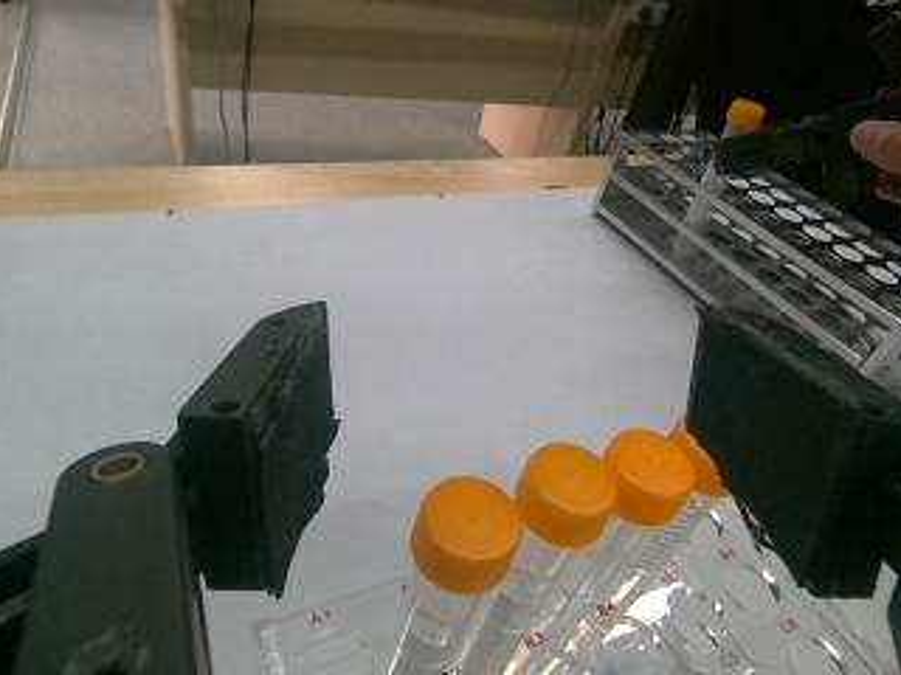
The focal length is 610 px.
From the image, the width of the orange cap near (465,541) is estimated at 2.0 cm.
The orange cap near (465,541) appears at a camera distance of 11.5 cm.
